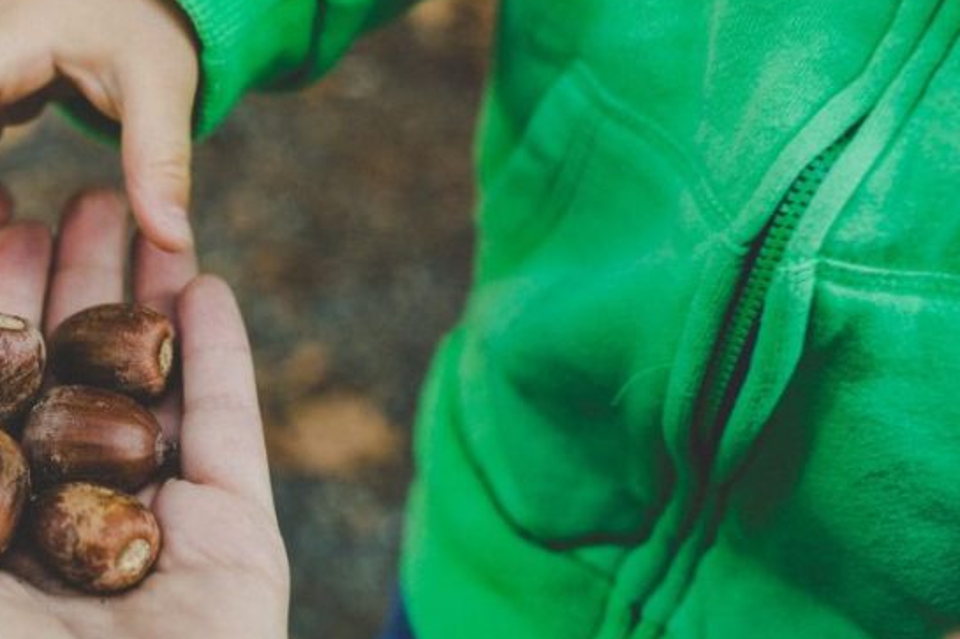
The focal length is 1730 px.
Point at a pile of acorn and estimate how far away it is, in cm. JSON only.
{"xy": [57, 440], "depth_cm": 33.4}
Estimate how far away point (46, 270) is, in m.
0.357
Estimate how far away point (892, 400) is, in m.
0.272
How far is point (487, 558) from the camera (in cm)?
33.8
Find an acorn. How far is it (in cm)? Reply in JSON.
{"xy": [94, 439], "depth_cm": 32.9}
